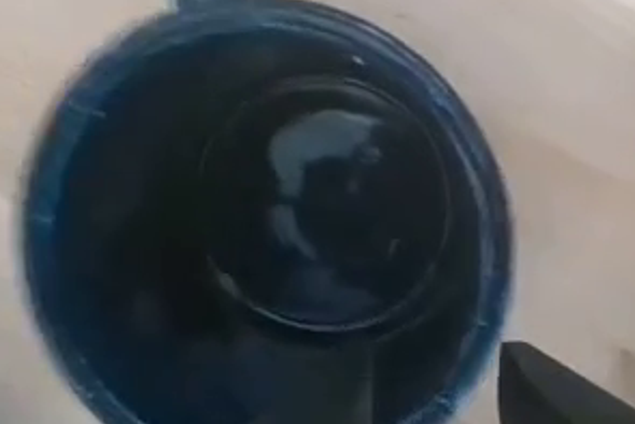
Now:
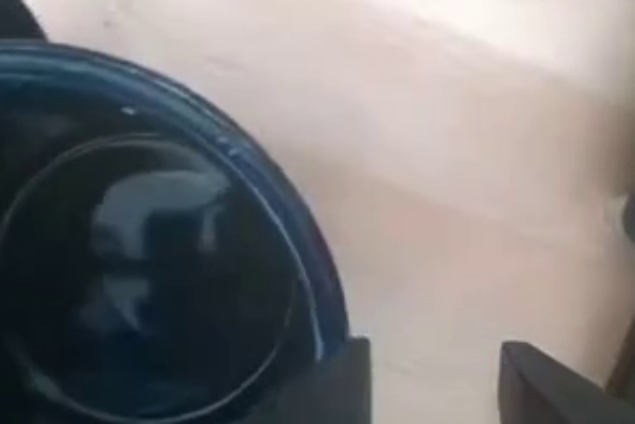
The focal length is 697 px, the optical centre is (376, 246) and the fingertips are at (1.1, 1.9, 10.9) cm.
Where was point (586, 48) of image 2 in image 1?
out of view
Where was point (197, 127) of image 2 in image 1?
[415, 80]
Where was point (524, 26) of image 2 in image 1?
out of view
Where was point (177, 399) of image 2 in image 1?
[337, 311]
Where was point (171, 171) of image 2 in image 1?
[351, 111]
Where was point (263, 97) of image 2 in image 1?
[444, 54]
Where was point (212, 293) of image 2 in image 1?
[371, 219]
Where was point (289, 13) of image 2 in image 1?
out of view
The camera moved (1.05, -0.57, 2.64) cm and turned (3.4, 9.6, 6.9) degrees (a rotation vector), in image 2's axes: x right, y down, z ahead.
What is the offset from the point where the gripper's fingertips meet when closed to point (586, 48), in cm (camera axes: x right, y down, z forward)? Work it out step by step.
Match in image 1: out of view, so can't triangulate
Depth by eye ≈ 21.5 cm
Right of the camera = (x − centre x) × depth ÷ focal length = (586 − 376) × 21.5 ÷ 697 = 6.5 cm
Down from the camera = (y − centre y) × depth ÷ focal length = (48 − 246) × 21.5 ÷ 697 = -6.1 cm
From the fingertips = (right, down, depth) − fingertips = (6.5, -6.1, 21.5) − (1.1, 1.9, 10.9) = (5.4, -8.0, 10.6) cm
Between the fingers? no
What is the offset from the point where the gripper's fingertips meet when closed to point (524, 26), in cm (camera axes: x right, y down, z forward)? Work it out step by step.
Match in image 1: out of view, so can't triangulate
Depth by eye ≈ 21.2 cm
Right of the camera = (x − centre x) × depth ÷ focal length = (524 − 376) × 21.2 ÷ 697 = 4.5 cm
Down from the camera = (y − centre y) × depth ÷ focal length = (26 − 246) × 21.2 ÷ 697 = -6.7 cm
From the fingertips = (right, down, depth) − fingertips = (4.5, -6.7, 21.2) − (1.1, 1.9, 10.9) = (3.4, -8.6, 10.3) cm
Between the fingers? no
